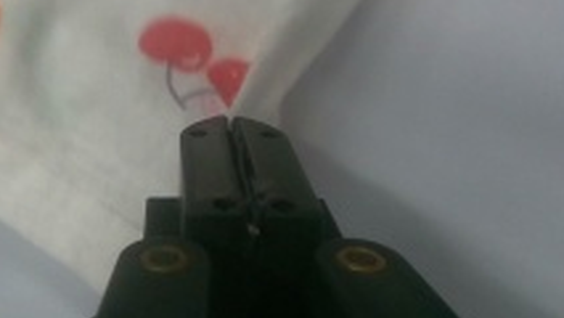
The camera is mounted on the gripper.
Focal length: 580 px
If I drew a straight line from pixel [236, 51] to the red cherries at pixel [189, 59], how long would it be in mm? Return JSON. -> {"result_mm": 11}
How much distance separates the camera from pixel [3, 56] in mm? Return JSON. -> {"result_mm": 123}
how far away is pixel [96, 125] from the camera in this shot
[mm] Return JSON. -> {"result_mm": 125}
